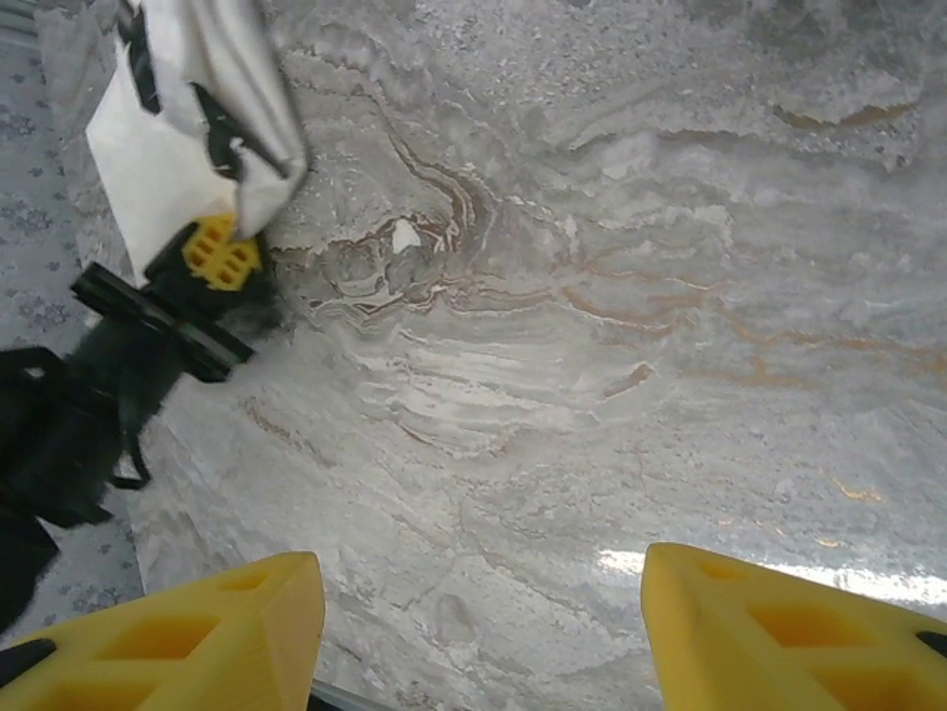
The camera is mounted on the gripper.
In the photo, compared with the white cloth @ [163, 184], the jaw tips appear lower.
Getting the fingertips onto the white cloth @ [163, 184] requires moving 9 inches to the left, 0 inches up and 14 inches forward.
